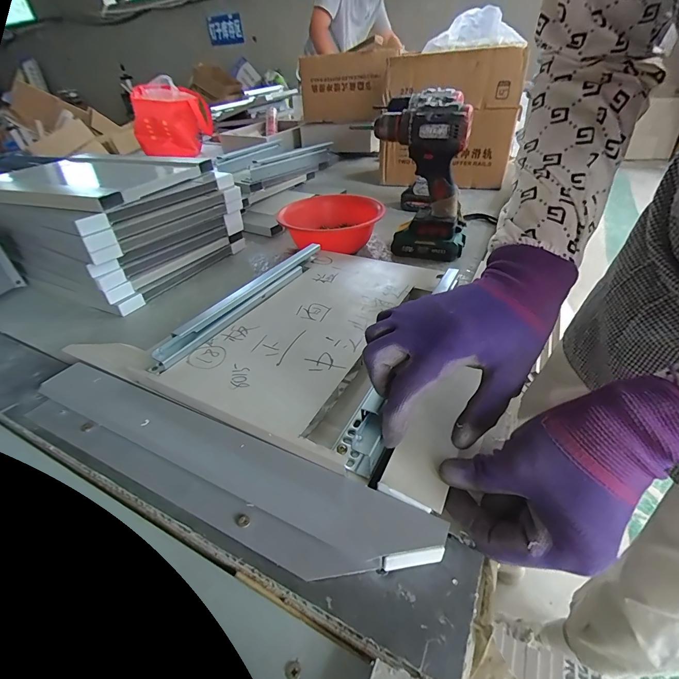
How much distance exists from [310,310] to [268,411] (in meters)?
0.17

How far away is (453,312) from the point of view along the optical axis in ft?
0.79

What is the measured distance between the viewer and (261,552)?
9.57 inches

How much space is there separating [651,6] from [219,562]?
1.620ft

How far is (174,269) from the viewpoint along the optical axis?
55.1 cm

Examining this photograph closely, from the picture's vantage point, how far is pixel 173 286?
1.819ft

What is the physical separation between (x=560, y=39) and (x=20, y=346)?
636 mm

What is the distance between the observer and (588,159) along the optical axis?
0.26m

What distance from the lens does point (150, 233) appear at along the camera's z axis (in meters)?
0.49

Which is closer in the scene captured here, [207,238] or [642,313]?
[642,313]

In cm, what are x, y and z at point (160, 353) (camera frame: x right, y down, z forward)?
(-17.7, 1.4, 35.1)

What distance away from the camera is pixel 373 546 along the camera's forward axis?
0.23m

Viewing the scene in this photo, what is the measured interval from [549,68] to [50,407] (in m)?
0.55

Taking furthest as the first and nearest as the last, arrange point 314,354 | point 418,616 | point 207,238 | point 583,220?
point 207,238 > point 314,354 > point 583,220 > point 418,616

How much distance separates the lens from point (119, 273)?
481 millimetres

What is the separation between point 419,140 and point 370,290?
250 millimetres

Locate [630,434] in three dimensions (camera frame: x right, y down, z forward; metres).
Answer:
(0.154, 0.050, 0.187)

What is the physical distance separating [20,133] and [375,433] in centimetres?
156.1

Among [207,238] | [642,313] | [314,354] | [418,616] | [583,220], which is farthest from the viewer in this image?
[207,238]

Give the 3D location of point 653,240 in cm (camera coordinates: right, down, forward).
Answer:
(33.3, -10.5, 37.5)

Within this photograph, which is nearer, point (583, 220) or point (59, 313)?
point (583, 220)

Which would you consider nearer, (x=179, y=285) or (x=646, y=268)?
(x=646, y=268)

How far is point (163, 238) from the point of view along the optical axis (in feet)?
1.68
